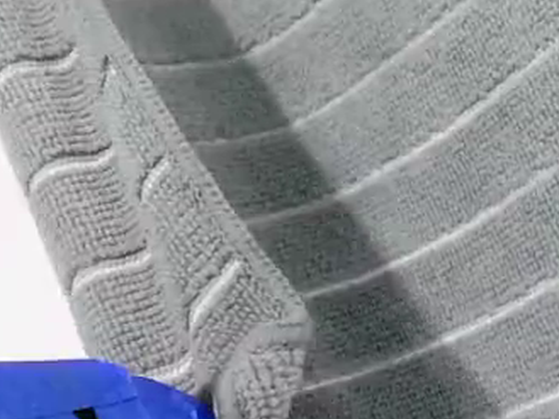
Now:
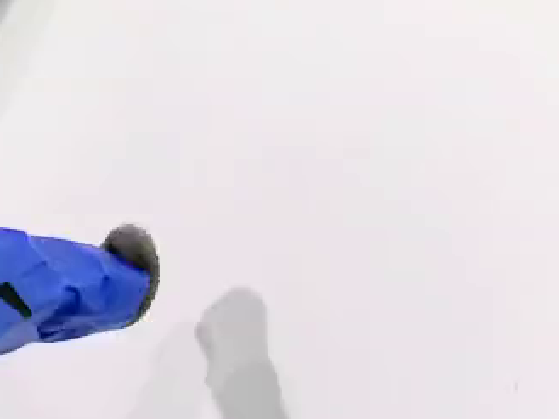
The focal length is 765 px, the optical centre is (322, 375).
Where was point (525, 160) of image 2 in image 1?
out of view
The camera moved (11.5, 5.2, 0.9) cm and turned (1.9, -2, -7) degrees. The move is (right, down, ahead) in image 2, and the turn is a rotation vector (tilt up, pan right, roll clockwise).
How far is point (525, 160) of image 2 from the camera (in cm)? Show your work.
Match in image 1: out of view, so can't triangulate
Depth: about 12.0 cm
